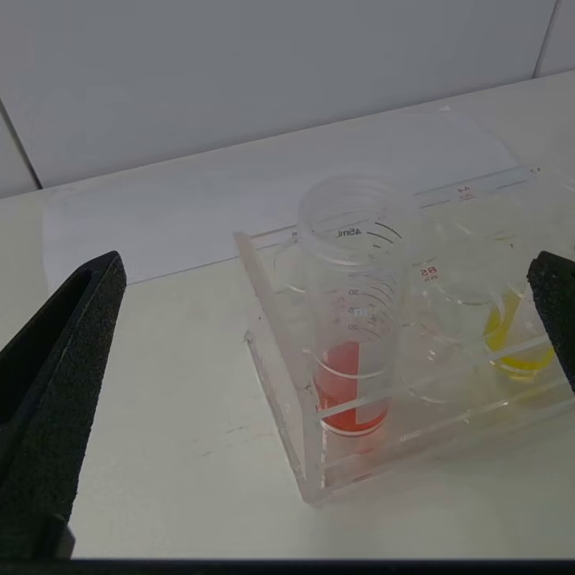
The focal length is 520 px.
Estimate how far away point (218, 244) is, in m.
0.304
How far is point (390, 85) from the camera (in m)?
0.393
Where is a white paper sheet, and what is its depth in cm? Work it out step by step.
Location: (160, 212)
Edges: (43, 246), (499, 142)
Size in pixels = √((499 - 43)² + (246 - 142)²) = 468 px
Real size ≈ 31.0 cm
Distance from the camera = focal length × real size / size in pixels = 520 × 31.0 / 468 = 34.4 cm
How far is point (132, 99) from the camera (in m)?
0.337
